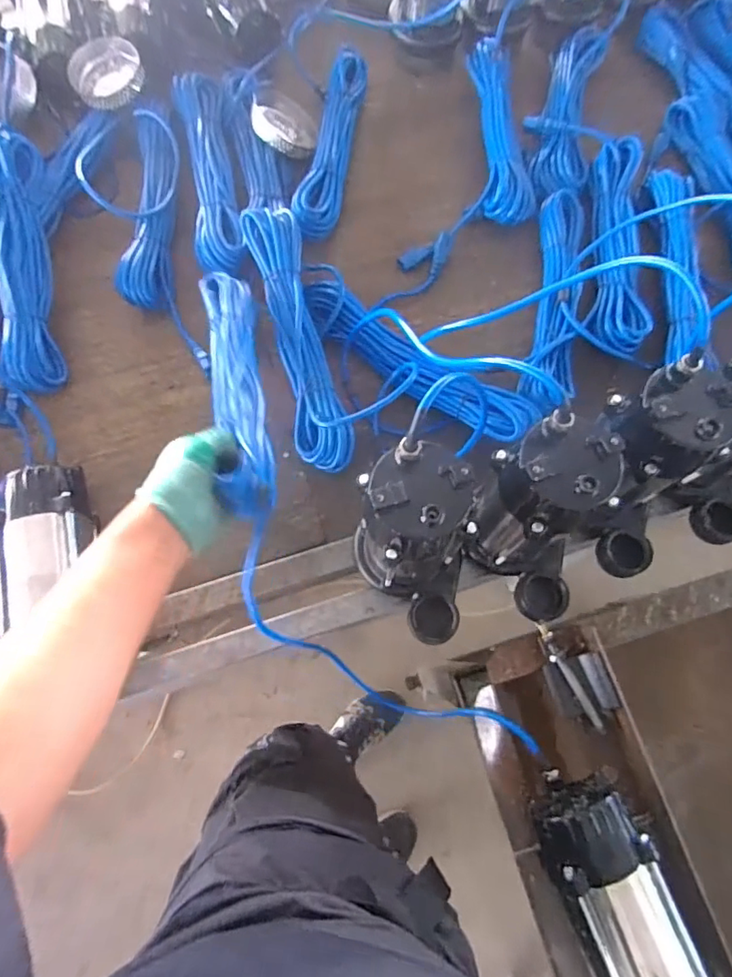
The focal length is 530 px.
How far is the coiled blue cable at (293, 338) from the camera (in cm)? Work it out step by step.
Endpoints: (267, 208), (332, 472)
Physical span: about 35.3 cm
Apparent span = sqrt((332 - 267)^2 + (472 - 208)^2) = 272 px
Depth = focal length * physical span / apparent span = 530 * 35.3 / 272 = 68.8 cm
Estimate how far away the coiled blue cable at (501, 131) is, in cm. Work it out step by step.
Endpoints: (491, 38), (510, 226)
Physical span: about 29.4 cm
Apparent span = sqrt((510 - 491)^2 + (226 - 38)^2) = 189 px
Depth = focal length * physical span / apparent span = 530 * 29.4 / 189 = 82.4 cm
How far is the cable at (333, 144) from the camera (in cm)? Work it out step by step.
Endpoints: (353, 50), (306, 240)
Physical span: about 29.9 cm
Apparent span = sqrt((353 - 306)^2 + (240 - 50)^2) = 196 px
Depth = focal length * physical span / apparent span = 530 * 29.9 / 196 = 80.9 cm
